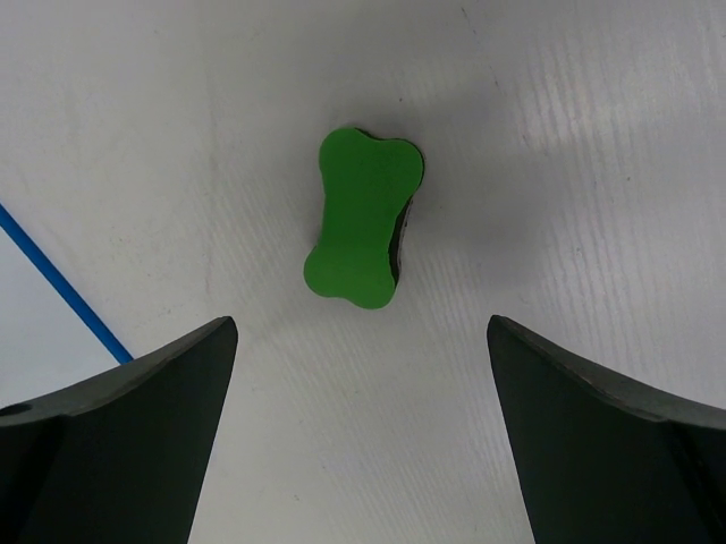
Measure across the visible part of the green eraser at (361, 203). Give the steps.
Real span ≈ 6.7 cm
Edge pixels: (339, 297), (377, 139)
Span in the image = √((377 - 339)² + (297 - 139)²) = 163 px
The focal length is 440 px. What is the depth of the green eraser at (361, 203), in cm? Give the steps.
Depth = focal length × real span / span in the image = 440 × 6.7 / 163 = 18.1 cm
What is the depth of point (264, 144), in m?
0.191
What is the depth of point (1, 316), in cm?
27.4
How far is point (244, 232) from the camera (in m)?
0.210
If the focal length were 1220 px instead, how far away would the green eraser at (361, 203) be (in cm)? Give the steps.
Depth = focal length × real span / span in the image = 1220 × 6.7 / 163 = 50.1 cm
